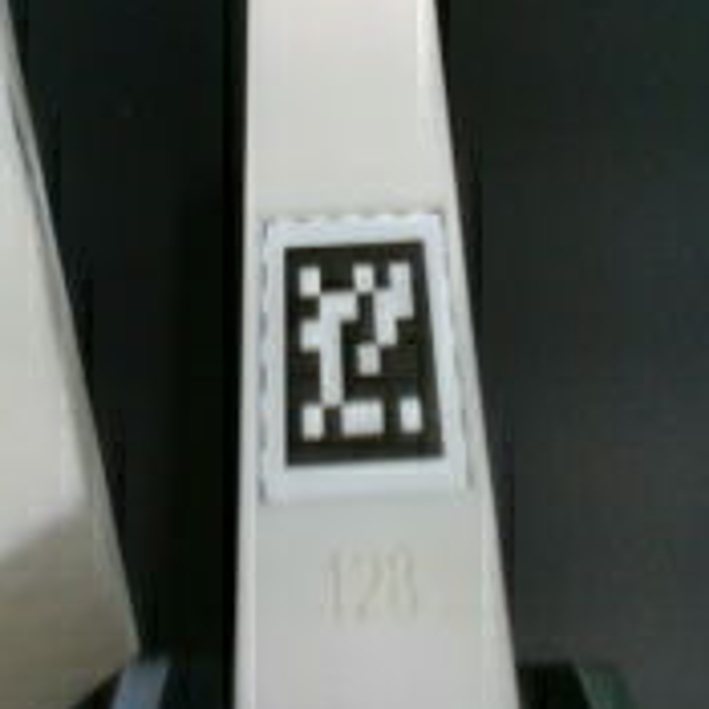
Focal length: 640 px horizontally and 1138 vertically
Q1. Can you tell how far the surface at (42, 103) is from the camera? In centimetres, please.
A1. Somewhere near 13.9 cm.

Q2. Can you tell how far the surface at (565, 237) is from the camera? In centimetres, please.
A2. Somewhere near 13.4 cm.

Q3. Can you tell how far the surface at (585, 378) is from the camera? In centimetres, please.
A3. Somewhere near 12.2 cm.

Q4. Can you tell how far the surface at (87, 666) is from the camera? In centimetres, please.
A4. Somewhere near 9.9 cm.

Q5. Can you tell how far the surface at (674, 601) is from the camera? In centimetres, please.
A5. Somewhere near 10.9 cm.

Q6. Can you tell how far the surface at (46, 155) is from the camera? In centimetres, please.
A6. Somewhere near 13.4 cm.

